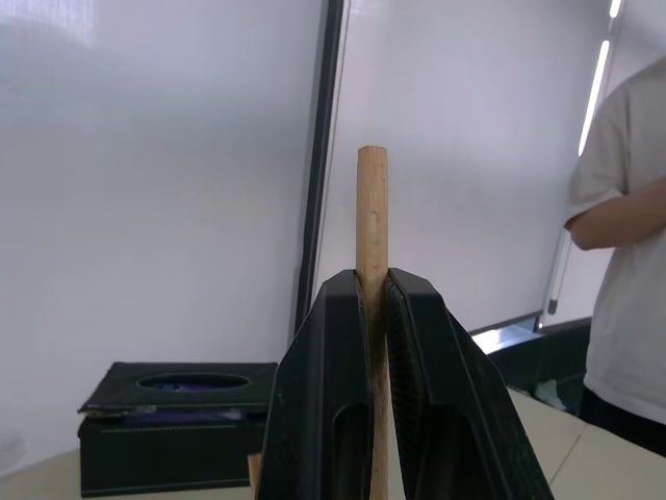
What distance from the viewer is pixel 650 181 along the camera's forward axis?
2.628 feet

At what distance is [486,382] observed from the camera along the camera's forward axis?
0.208 ft

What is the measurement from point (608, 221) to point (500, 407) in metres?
0.91

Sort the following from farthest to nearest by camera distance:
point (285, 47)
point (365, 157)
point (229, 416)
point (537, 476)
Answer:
1. point (285, 47)
2. point (229, 416)
3. point (365, 157)
4. point (537, 476)

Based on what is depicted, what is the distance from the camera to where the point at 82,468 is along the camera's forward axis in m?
0.39

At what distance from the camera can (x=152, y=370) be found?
1.492 ft

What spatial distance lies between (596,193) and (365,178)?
90.1cm

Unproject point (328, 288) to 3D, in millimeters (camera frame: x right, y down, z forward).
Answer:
(-1, 7, 84)

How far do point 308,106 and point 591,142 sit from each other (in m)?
0.59

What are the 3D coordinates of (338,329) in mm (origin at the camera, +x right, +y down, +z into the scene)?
(1, 13, 69)

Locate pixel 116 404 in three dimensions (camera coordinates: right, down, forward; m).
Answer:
(-0.207, 0.146, 0.390)

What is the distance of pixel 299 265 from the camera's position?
0.94 meters

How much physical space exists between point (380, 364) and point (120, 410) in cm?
38.3

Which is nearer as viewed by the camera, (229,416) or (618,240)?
(229,416)

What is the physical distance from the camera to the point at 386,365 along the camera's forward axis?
9.5cm

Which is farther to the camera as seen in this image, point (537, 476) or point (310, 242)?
point (310, 242)

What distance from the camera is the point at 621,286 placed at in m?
0.85

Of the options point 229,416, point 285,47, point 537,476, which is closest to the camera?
point 537,476

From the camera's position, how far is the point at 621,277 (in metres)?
0.85

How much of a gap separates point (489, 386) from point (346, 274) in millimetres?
42

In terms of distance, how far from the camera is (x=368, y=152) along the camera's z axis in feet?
0.34

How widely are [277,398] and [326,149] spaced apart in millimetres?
870

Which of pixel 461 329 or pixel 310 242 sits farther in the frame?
pixel 310 242
